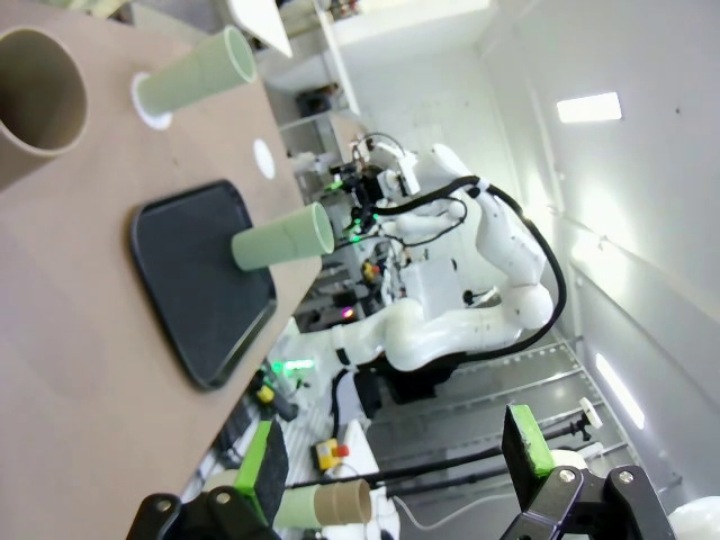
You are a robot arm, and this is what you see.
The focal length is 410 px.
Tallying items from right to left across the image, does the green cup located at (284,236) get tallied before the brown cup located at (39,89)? yes
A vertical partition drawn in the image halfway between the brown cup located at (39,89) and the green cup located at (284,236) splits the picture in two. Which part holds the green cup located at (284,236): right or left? right
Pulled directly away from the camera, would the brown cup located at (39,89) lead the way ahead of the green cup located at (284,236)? no
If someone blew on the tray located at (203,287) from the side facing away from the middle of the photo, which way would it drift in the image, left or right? right
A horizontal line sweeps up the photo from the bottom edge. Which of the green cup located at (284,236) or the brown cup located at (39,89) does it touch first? the green cup
